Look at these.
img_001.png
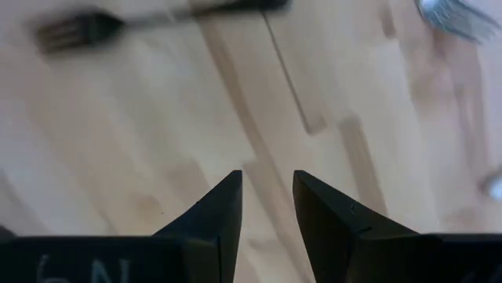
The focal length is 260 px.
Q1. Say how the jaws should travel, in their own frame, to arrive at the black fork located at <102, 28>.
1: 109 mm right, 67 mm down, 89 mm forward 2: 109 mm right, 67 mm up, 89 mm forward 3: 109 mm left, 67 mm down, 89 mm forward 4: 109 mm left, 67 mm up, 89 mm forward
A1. 4

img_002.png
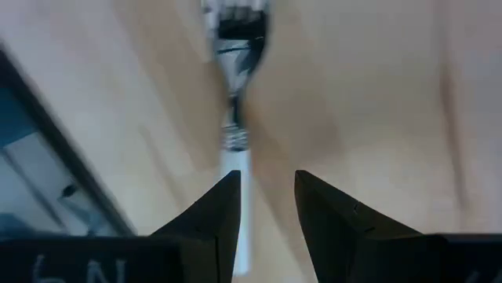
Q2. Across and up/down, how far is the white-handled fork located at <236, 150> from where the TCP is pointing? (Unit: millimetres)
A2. 17 mm left, 10 mm up

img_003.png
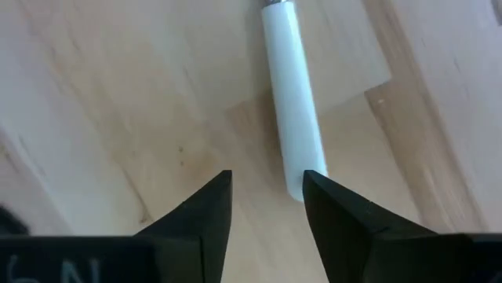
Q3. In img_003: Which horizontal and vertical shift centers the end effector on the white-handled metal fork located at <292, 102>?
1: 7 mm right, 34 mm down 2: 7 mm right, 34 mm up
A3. 2

